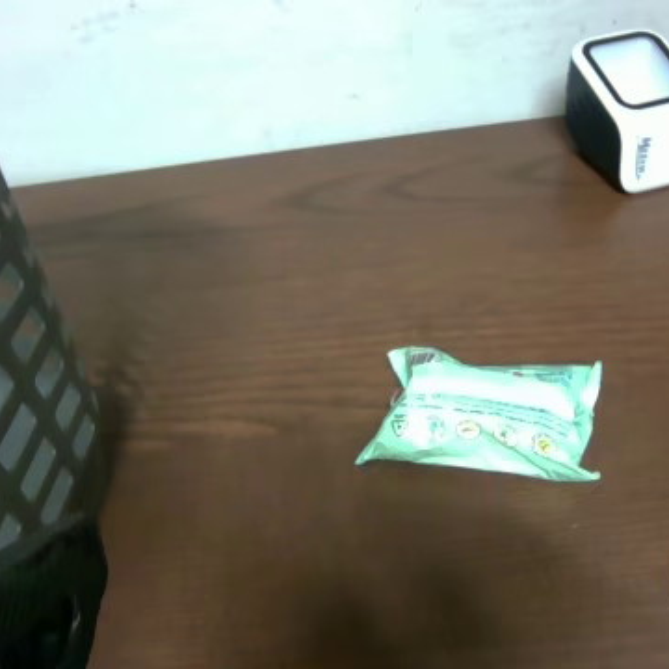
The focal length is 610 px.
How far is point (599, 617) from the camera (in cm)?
26.0
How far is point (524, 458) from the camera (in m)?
0.315
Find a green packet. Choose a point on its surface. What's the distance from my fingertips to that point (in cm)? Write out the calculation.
Where the fingertips would meet: pixel (381, 549), depth: about 9.5 cm
Green packet: pixel (485, 413), depth: about 31.8 cm
Forward = object depth - fingertip depth = 31.8 - 9.5 = 22.3 cm
Right of the fingertips: about 5.3 cm
Down from the fingertips: about 0.7 cm
Straight-line distance = sqrt(forward^2 + right^2 + down^2) = sqrt(22.3^2 + 5.3^2 + 0.7^2) = 22.9 cm
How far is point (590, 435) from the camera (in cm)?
32.7
